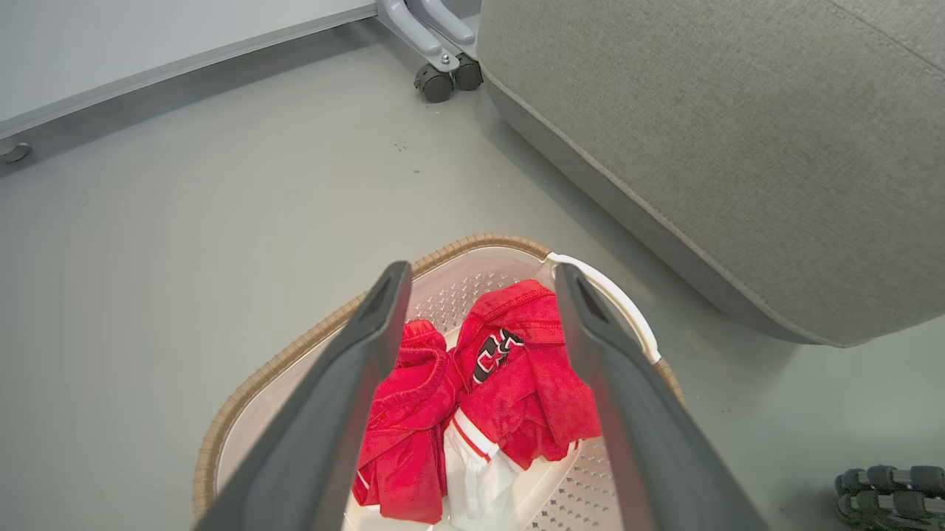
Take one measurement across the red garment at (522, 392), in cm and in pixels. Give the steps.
Physical size ≈ 16.9 cm
Edge pixels: (485, 294), (548, 458)
Apparent size = √((548 − 485)² + (458 − 294)²) = 176 px
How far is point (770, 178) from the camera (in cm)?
28.4
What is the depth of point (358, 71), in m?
0.63
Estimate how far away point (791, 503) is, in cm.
36.5
